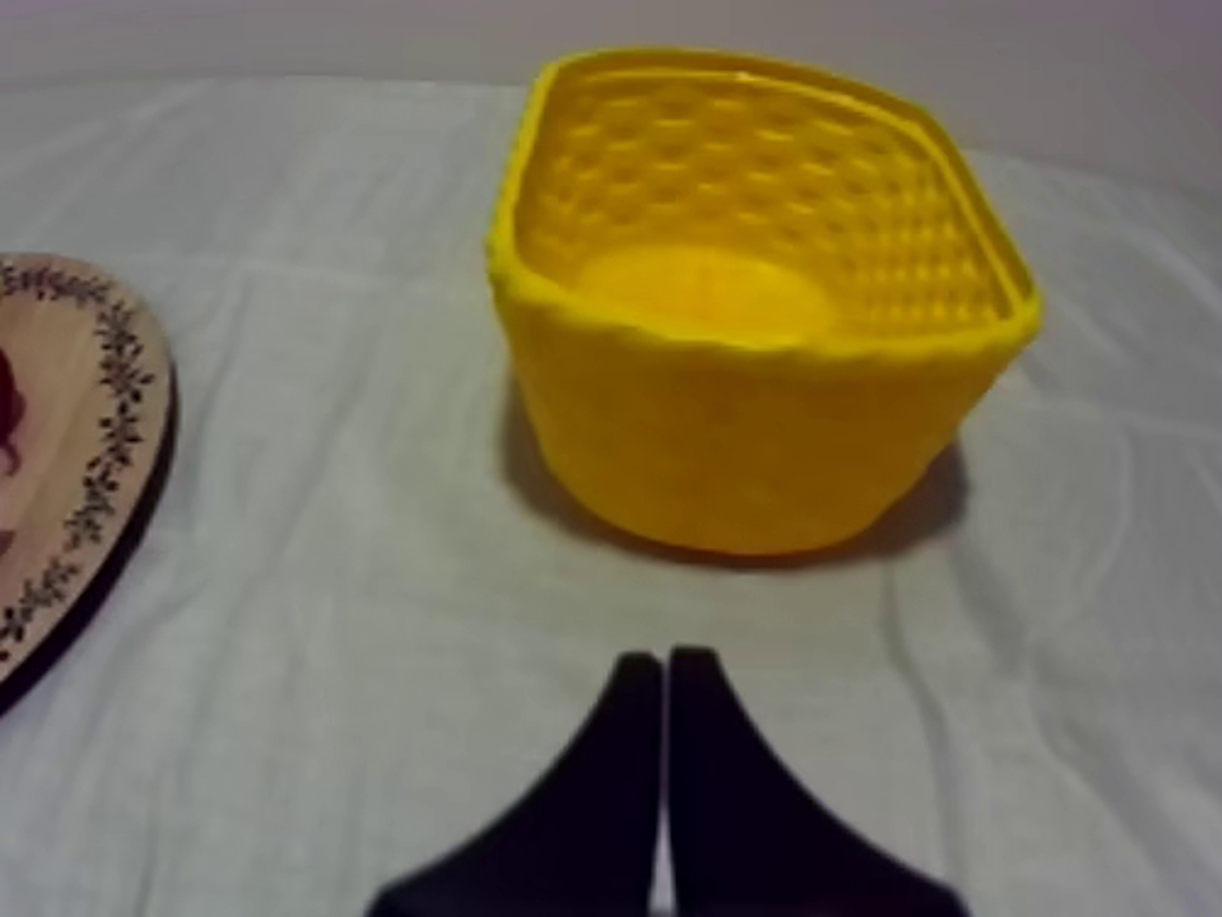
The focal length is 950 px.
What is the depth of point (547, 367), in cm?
28.4
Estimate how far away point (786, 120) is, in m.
0.429
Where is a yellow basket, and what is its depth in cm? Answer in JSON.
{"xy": [769, 301], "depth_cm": 45.6}
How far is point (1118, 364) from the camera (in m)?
0.469
